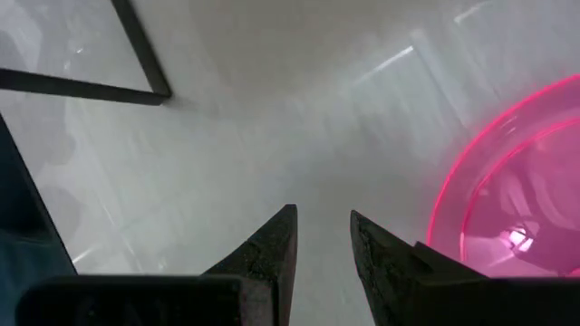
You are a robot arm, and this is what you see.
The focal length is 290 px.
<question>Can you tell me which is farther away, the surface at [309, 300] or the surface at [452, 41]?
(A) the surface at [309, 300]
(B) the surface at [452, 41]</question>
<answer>(A) the surface at [309, 300]</answer>
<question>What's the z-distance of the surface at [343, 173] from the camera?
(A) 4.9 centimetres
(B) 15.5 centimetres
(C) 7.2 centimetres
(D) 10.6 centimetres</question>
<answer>(B) 15.5 centimetres</answer>
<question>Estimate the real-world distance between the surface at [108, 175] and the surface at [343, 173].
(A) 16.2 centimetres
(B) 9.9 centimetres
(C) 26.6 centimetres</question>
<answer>(A) 16.2 centimetres</answer>
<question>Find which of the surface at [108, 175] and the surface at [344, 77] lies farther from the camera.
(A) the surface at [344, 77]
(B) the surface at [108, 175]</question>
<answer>(B) the surface at [108, 175]</answer>
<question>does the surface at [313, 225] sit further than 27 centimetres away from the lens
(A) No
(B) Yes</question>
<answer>(A) No</answer>
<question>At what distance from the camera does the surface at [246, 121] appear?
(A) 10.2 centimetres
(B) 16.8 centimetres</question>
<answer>(B) 16.8 centimetres</answer>
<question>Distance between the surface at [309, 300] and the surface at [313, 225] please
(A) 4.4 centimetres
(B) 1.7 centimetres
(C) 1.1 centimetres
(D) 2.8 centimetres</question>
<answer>(A) 4.4 centimetres</answer>
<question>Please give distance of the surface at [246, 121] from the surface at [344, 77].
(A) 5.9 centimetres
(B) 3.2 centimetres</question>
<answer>(A) 5.9 centimetres</answer>
